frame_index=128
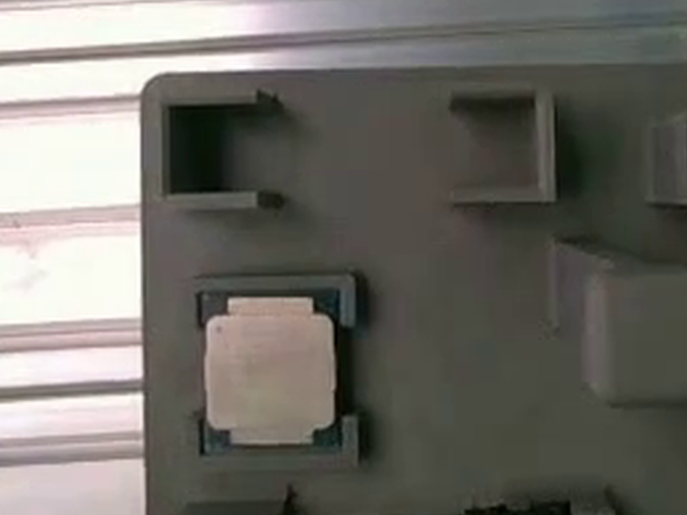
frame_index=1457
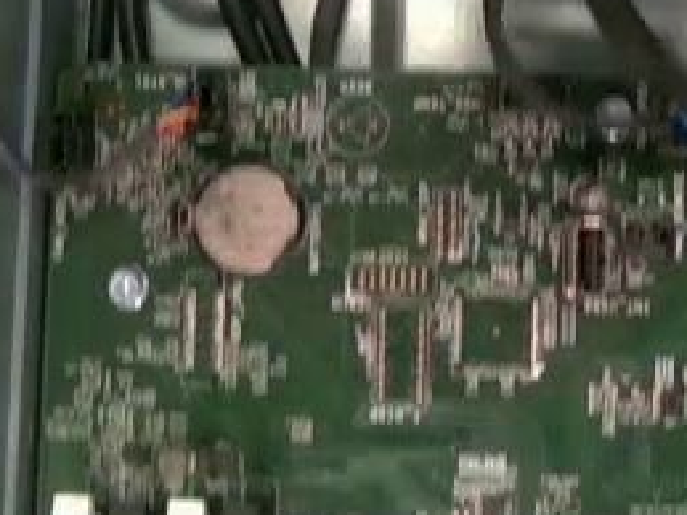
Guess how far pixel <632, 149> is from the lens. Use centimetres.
20.4

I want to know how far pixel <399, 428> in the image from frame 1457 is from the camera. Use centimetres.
21.1

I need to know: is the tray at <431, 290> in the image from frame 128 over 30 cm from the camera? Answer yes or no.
yes

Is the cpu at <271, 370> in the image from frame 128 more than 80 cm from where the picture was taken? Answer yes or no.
no

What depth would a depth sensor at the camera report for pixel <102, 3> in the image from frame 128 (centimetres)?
37.9

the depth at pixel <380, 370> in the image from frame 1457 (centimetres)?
21.1

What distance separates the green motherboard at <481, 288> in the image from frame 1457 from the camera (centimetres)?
20.9

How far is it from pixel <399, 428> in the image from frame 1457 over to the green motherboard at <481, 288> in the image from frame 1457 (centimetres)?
3.2

